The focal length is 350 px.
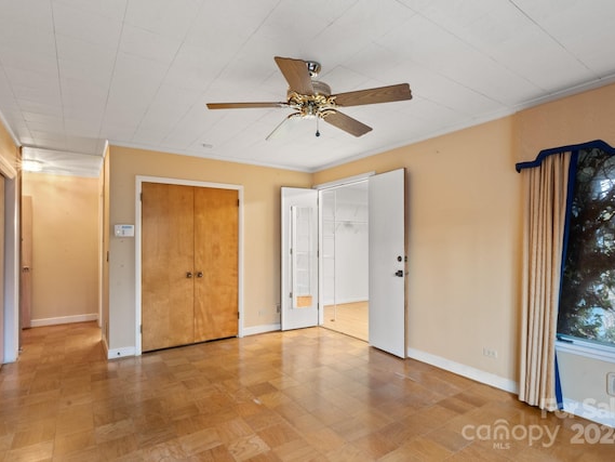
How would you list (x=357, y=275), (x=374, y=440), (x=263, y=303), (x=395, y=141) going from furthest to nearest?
(x=357, y=275) → (x=263, y=303) → (x=395, y=141) → (x=374, y=440)

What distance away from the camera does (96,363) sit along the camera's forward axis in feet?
12.9

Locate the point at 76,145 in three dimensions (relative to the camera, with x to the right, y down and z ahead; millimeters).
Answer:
(-2881, -1065, 4300)

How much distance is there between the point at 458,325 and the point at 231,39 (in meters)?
3.28

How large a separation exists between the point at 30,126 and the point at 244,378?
341 cm

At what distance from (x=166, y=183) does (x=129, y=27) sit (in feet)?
8.82

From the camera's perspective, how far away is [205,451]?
2285mm

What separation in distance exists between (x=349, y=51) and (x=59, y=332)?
5.81 m

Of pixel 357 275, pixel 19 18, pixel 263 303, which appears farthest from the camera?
pixel 357 275

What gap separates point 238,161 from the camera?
5026mm

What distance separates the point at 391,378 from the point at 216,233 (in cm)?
290

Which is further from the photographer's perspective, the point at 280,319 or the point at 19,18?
the point at 280,319

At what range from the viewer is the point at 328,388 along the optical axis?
325 cm

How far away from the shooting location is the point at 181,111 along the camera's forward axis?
3211 millimetres

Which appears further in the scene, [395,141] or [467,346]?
[395,141]

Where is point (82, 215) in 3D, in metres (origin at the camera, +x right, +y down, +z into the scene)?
(-3.95, -0.27, 6.07)

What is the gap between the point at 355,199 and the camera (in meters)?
7.66

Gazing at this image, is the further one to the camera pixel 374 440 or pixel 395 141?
pixel 395 141

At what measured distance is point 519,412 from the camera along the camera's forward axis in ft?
9.15

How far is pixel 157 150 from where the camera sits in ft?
14.4

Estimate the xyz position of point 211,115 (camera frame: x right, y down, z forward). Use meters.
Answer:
(-0.92, -1.11, 3.30)

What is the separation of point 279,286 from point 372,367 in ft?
6.67

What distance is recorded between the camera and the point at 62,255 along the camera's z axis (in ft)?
19.5
